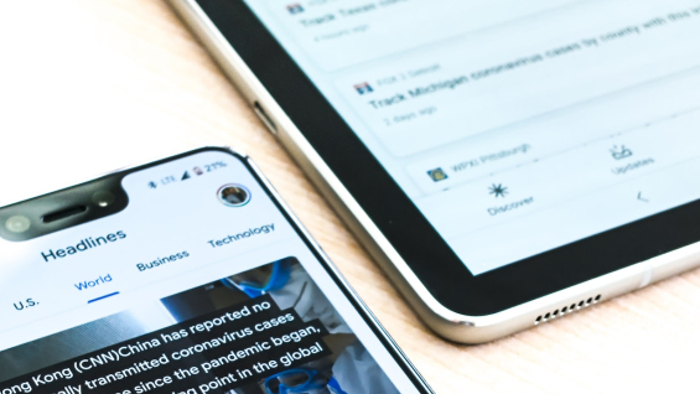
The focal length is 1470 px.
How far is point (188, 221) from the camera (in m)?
0.278
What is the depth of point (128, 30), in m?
0.321
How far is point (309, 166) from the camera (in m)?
0.294
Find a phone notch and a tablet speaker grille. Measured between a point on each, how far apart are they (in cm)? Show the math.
Phone notch: at (60, 210), depth ≈ 27.6 cm
Tablet speaker grille: at (568, 310), depth ≈ 27.8 cm
Gap in the image plane ≈ 9.8 cm
Depth gap = 27.8 - 27.6 = 0.2 cm
Distance = √(gap in the image plane² + depth gap²) = √(9.8² + 0.2²) = 9.8 cm
